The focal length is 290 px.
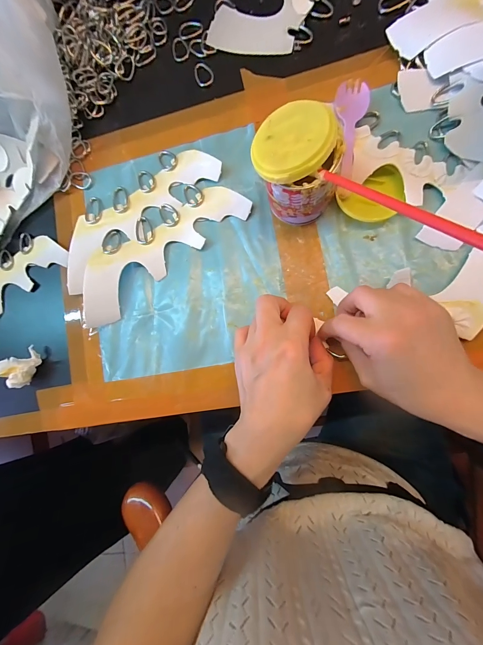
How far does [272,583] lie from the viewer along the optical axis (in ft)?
0.750

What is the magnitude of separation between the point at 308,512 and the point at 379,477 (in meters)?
0.115

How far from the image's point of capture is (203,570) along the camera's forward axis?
22.1 centimetres

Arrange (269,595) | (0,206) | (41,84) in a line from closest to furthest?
(269,595)
(41,84)
(0,206)

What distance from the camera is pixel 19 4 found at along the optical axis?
0.959 feet

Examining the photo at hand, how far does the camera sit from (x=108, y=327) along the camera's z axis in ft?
1.069

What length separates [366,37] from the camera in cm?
29.6

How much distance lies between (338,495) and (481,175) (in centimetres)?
33.6

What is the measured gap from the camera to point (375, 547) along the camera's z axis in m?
0.262

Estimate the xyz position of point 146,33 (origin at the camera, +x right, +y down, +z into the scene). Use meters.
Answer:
(-0.112, -0.339, 0.341)

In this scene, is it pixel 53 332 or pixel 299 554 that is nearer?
pixel 299 554

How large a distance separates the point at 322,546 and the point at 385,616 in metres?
0.078

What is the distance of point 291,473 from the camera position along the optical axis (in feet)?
1.202

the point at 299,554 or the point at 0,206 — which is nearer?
the point at 299,554

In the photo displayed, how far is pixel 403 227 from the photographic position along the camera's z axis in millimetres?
275

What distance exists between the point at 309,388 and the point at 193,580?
0.167 meters

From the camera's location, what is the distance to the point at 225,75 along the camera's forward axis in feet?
1.054

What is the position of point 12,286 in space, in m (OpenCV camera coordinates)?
(-0.280, -0.044, 0.356)

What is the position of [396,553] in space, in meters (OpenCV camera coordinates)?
(0.138, 0.205, 0.258)

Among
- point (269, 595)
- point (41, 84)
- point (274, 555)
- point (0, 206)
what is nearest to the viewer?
point (269, 595)

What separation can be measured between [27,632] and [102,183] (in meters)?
1.690

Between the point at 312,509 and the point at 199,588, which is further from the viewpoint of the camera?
the point at 312,509

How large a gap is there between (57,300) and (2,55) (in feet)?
0.783
